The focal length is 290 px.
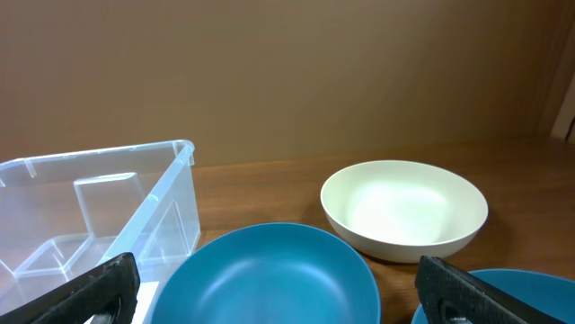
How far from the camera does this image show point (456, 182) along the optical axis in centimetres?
39.9

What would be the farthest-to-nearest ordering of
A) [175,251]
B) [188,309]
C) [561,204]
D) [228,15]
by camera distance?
[228,15] > [561,204] > [175,251] > [188,309]

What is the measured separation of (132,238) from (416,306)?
0.267 metres

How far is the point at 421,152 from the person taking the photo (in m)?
0.597

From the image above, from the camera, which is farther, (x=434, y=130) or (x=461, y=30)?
(x=434, y=130)

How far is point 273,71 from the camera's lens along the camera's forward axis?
0.561 meters

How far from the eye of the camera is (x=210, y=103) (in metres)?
0.586

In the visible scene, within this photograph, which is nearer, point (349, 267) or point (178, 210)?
point (349, 267)

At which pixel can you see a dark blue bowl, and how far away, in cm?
(269, 279), 32.7 cm

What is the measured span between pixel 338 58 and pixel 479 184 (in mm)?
325

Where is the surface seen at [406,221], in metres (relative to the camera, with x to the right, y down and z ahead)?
(0.168, 0.084, 0.402)

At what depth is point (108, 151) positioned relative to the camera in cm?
43.3

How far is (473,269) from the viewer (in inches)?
12.43

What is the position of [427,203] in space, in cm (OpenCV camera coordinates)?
(20.8, 6.3, 42.5)

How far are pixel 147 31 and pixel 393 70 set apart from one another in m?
0.464

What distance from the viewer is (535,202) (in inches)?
16.12

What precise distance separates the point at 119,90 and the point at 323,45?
0.407 metres

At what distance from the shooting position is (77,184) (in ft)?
1.416
